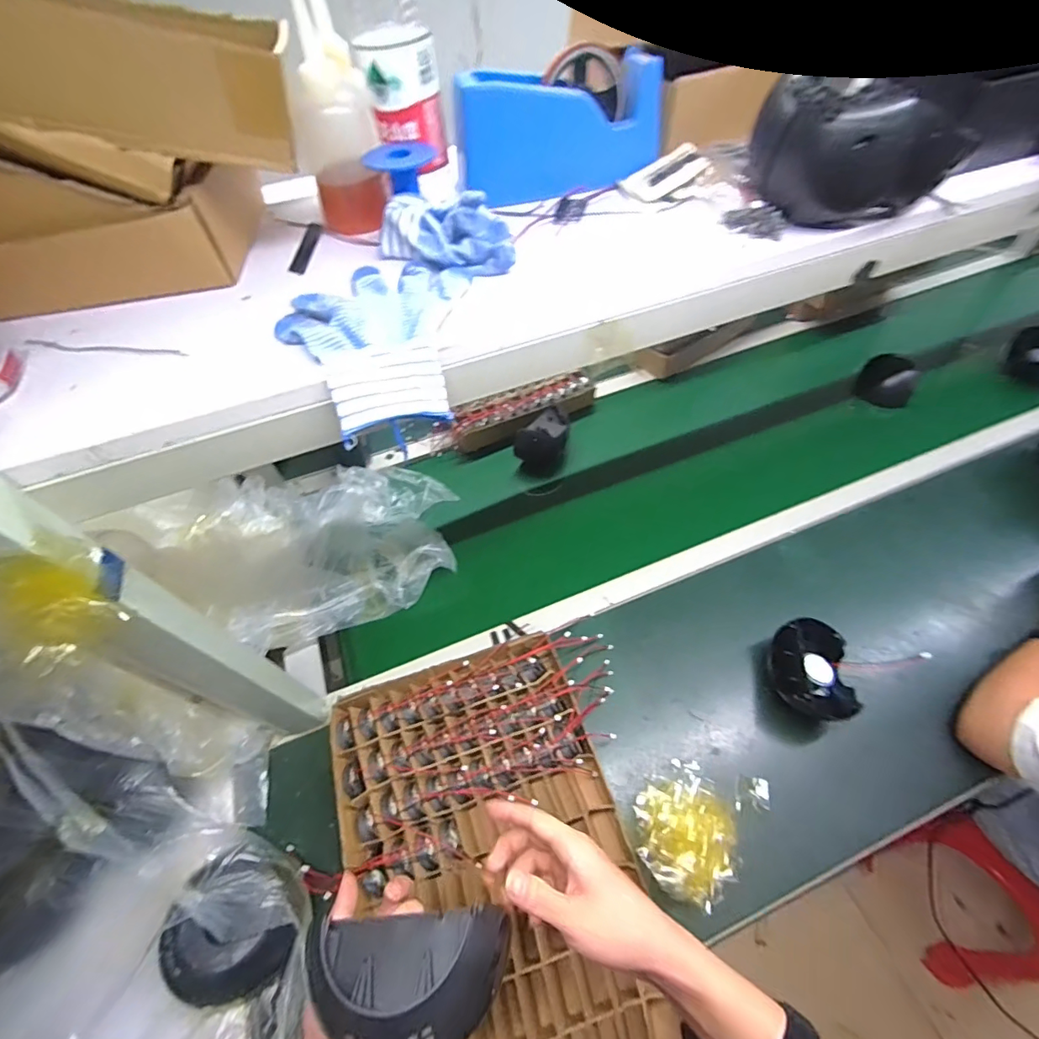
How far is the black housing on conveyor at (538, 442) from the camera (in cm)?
92.1
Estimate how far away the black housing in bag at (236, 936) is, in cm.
50.3
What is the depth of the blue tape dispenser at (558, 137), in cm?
46.0
